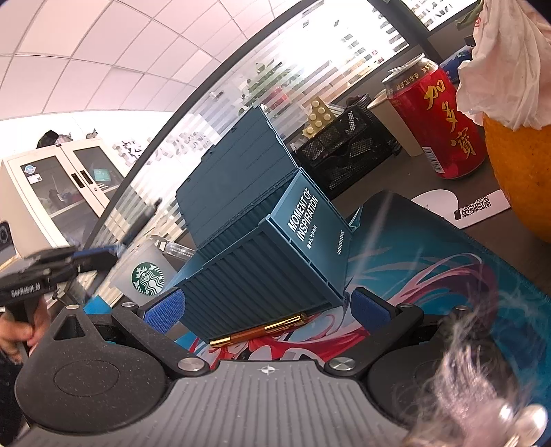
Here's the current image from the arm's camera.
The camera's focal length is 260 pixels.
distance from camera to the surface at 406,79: 6.4 in
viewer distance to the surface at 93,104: 83.5 in
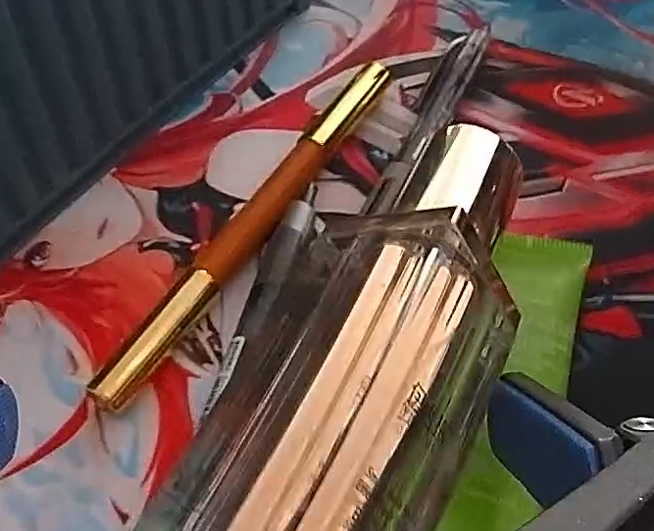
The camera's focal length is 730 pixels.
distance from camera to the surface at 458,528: 6.3 in
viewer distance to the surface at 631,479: 3.4 in
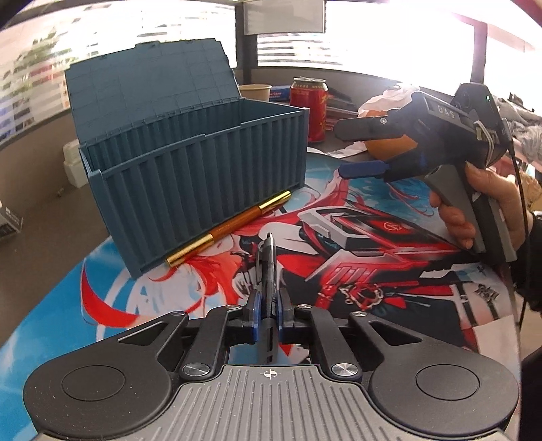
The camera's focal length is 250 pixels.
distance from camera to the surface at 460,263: 7.7 in
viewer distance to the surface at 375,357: 2.6 in
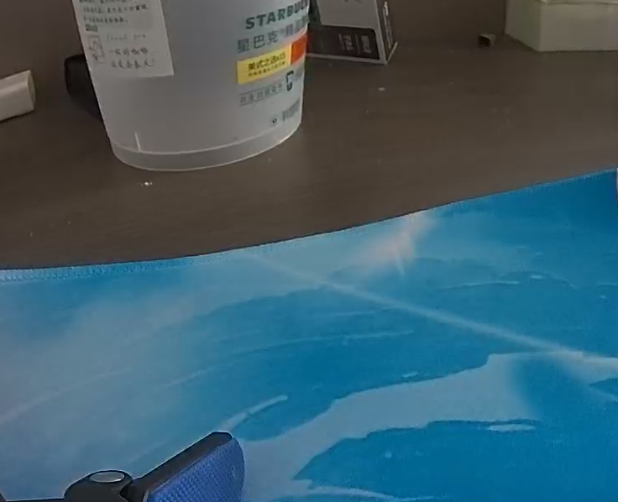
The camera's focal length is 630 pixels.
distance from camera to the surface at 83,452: 6.4 in
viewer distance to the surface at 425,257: 8.9 in
